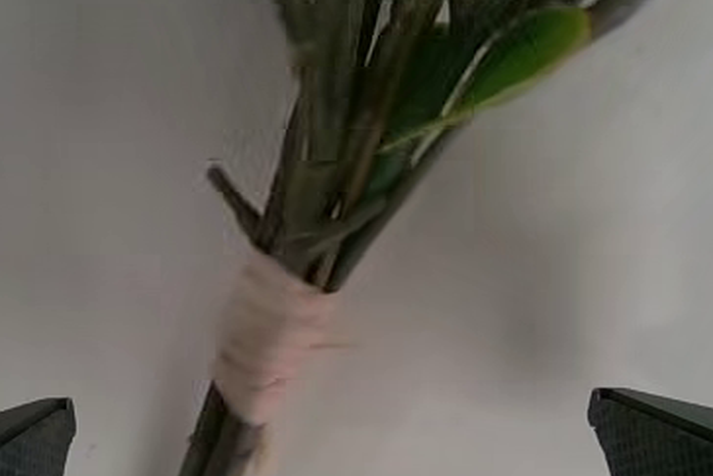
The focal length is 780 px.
Set the gripper width for the taped binding at (267, 339): how wide is it? Answer: 0.013 m.
